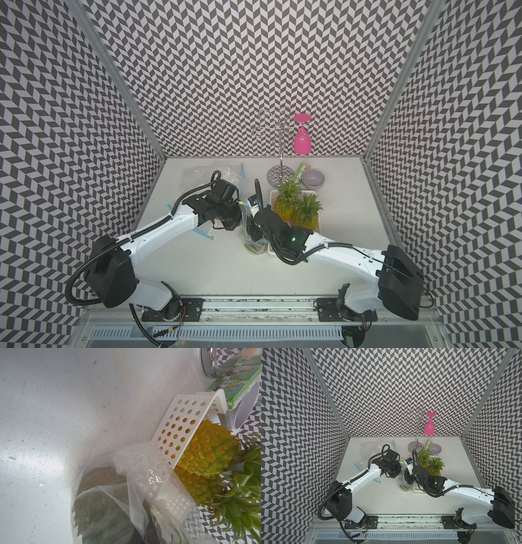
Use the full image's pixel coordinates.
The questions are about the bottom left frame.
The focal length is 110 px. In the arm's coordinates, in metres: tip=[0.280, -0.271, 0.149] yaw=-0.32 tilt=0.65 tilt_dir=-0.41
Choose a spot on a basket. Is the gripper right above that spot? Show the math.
Basket: at (177, 426)
Spot straight below the gripper: (90, 455)
Error right in the picture ≈ 0.143 m
Error up in the picture ≈ 0.030 m
Picture right, in the arm's axes = (cos(yaw), sin(yaw)) = (cos(-0.32), sin(-0.32)) = (0.949, -0.315)
Picture up, in the arm's axes = (-sin(yaw), cos(yaw)) = (0.315, 0.949)
Move = error right × picture right + error up × picture up = 0.143 × (0.949, -0.315) + 0.030 × (0.315, 0.949) = (0.145, -0.017) m
Target = tip + move = (0.280, -0.271) + (0.145, -0.017) = (0.425, -0.288) m
Length of the move = √(0.145² + (-0.017)²) = 0.146 m
Lined up (within 0.02 m)? 0.146 ≥ 0.02, so no
